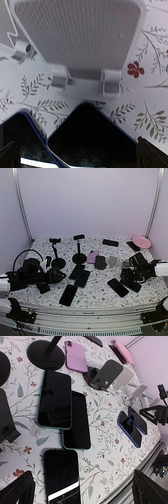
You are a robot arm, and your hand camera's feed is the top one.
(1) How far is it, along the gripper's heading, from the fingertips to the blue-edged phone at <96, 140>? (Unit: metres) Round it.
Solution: The blue-edged phone at <96, 140> is 0.03 metres ahead.
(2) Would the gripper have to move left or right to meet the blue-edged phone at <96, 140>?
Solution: Right, judging by the image.
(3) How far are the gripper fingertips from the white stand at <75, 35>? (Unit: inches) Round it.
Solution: It measures 3 inches.
